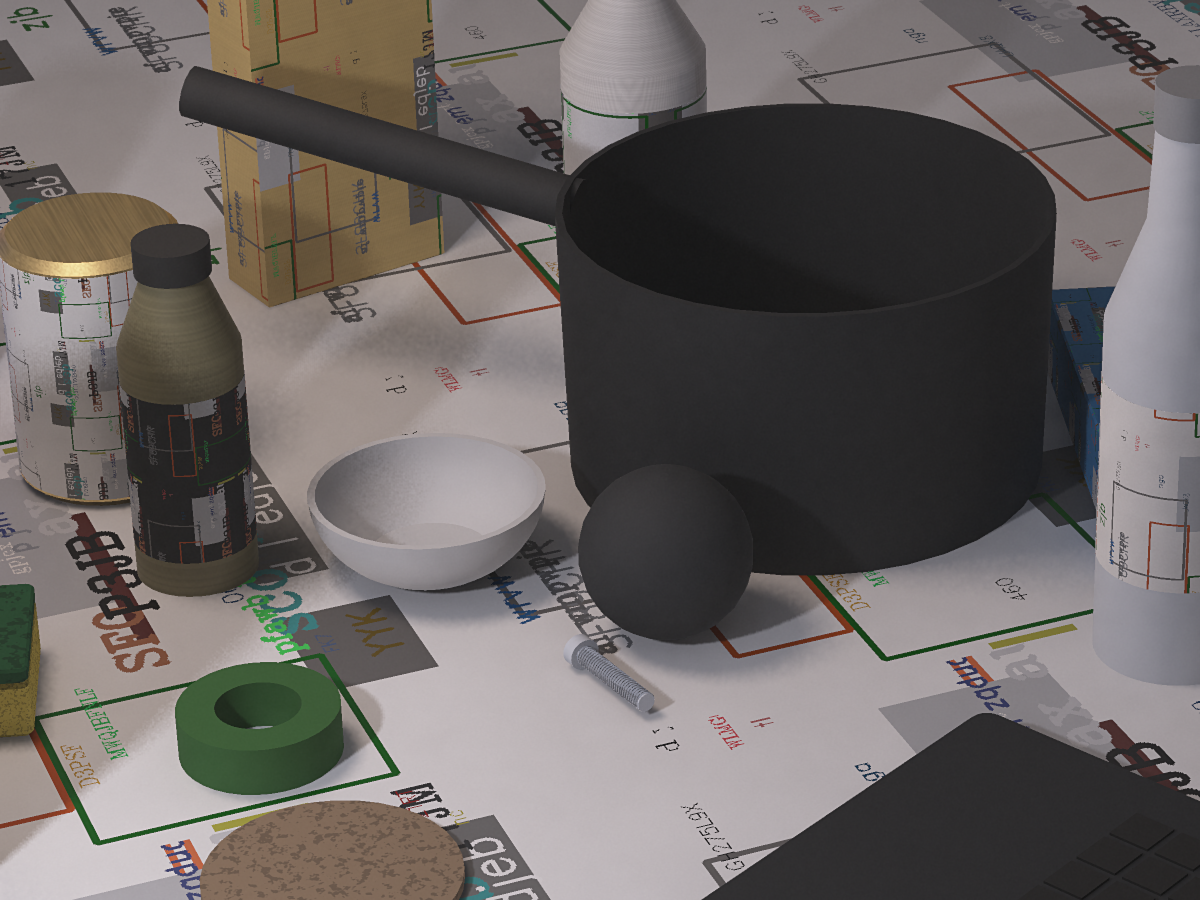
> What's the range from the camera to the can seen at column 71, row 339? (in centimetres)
Around 161 cm
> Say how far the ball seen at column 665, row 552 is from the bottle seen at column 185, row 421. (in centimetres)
Around 19 cm
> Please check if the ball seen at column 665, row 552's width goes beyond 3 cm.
Yes
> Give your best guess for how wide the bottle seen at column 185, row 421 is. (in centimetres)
Around 5 cm
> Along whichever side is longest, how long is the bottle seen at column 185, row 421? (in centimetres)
Around 15 cm
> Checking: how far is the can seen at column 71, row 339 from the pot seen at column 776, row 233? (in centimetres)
Around 31 cm
